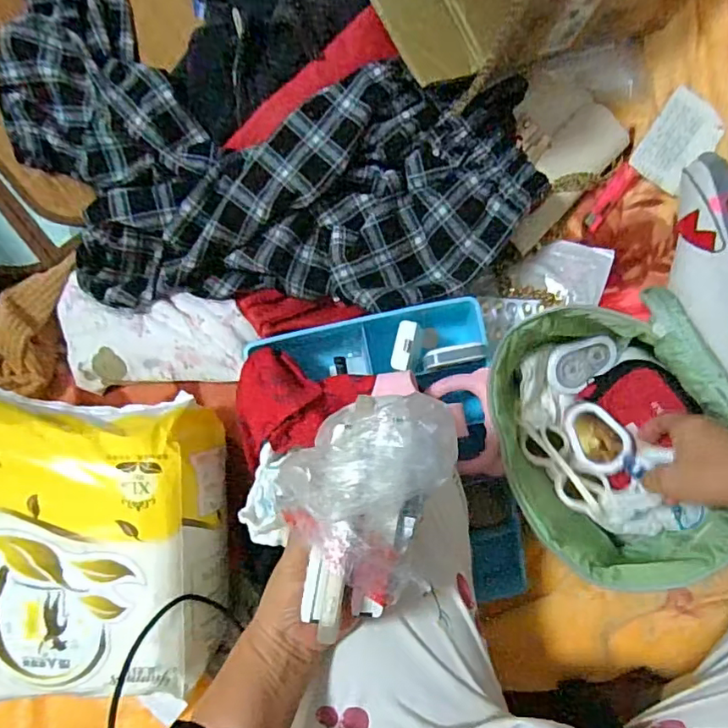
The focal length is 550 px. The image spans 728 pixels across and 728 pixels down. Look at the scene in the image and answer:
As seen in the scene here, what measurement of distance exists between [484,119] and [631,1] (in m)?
0.17

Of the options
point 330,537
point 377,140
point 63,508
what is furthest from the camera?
point 377,140

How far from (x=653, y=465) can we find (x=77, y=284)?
63.6 centimetres

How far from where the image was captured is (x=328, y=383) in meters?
0.55

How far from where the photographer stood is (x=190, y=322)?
0.65 m

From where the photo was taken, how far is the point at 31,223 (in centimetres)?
71.5

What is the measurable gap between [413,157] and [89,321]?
401mm

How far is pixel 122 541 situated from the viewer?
1.622 feet

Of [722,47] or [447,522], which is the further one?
[722,47]

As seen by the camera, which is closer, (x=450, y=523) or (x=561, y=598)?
(x=450, y=523)

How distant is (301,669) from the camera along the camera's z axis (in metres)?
0.35

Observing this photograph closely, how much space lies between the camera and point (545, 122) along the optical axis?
0.64m

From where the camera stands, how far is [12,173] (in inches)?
28.54

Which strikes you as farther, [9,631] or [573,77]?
[573,77]

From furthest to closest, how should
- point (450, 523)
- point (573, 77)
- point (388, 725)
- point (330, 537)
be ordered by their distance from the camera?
point (573, 77) → point (450, 523) → point (388, 725) → point (330, 537)

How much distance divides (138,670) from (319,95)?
0.56 meters

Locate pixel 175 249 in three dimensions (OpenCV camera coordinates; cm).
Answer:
(-19.1, -11.0, 63.8)

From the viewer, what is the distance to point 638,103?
2.163ft

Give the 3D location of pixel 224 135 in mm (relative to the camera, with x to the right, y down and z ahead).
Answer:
(-134, -221, 633)

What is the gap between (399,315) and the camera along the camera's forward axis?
0.57m

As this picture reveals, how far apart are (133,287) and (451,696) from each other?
0.53 meters

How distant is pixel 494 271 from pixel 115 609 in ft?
1.69

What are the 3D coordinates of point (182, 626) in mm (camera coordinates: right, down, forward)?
(-168, 247, 498)
